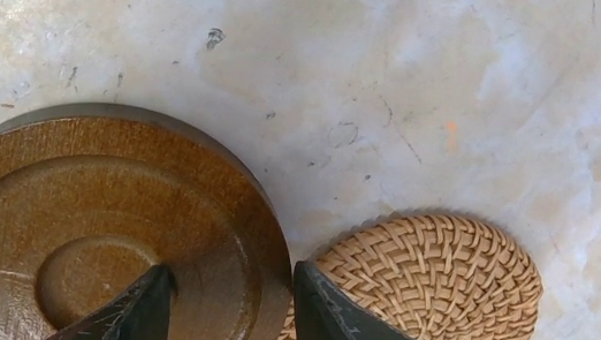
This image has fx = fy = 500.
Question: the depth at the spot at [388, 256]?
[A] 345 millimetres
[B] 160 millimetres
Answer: [B]

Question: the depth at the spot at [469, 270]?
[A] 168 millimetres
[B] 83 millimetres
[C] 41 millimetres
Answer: [A]

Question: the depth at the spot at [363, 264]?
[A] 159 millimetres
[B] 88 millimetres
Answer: [A]

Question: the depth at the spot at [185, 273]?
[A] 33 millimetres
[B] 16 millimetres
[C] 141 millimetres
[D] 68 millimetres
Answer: [C]

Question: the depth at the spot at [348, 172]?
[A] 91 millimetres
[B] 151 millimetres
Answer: [B]

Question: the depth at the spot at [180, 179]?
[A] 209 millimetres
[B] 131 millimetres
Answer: [B]

